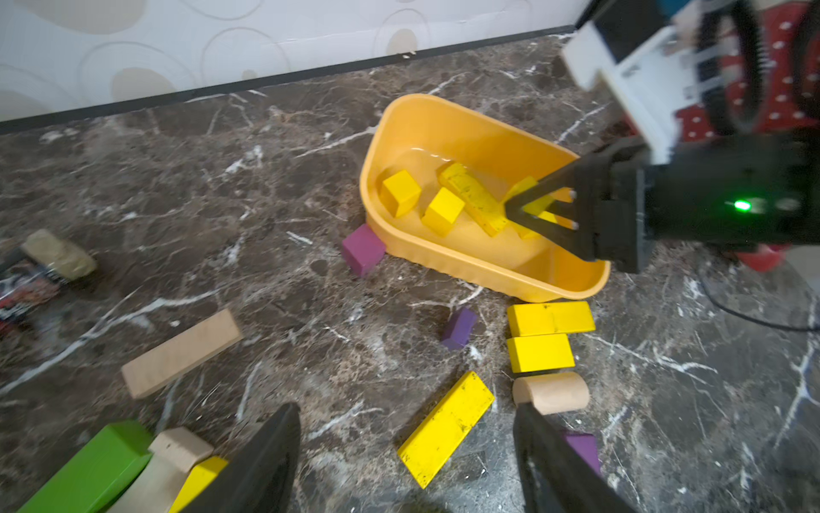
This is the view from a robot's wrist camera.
the move, not forward, that aims the claw at the yellow bar (centimeters)?
=> Slide 3.2 centimeters right and 13.9 centimeters down.
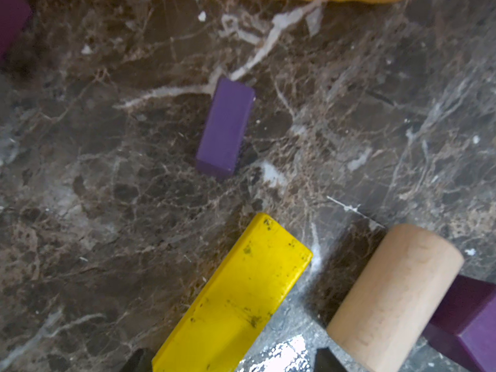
the move, not forward, that aims the claw at the wooden cylinder (centimeters)?
=> Slide 6.6 centimeters right and 0.8 centimeters up.
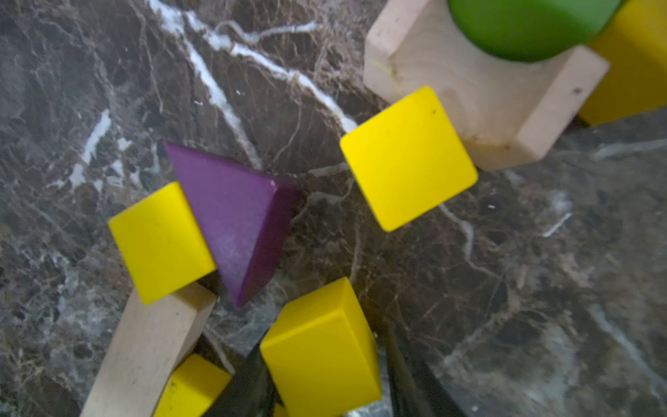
the move, not forward, that aims the claw at the purple wedge near (231, 220) (centimeters)?
=> Slide 3.3 centimeters left and 5.1 centimeters up.
